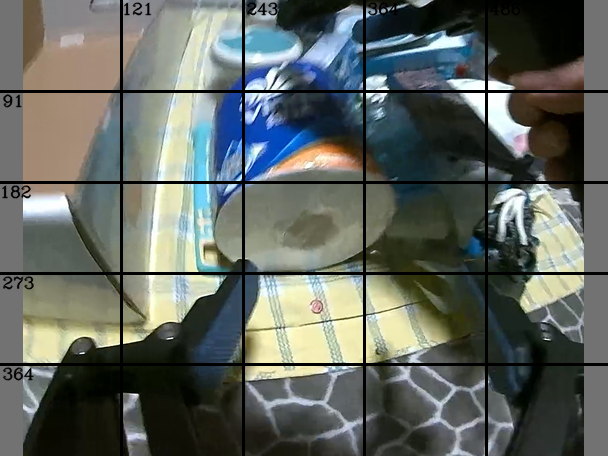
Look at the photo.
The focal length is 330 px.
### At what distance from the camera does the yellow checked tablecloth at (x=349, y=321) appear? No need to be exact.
about 20cm

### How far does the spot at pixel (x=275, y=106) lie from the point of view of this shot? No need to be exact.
about 16cm

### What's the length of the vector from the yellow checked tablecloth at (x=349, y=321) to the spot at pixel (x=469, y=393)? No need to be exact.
about 9cm

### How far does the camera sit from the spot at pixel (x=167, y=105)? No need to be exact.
about 27cm

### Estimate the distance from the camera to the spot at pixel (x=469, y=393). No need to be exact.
about 17cm

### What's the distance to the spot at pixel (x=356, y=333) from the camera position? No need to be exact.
about 19cm

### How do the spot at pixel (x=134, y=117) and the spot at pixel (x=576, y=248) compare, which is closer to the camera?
the spot at pixel (x=134, y=117)

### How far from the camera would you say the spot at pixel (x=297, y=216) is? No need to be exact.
about 17cm

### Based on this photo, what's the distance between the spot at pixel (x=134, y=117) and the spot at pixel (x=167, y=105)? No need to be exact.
about 12cm

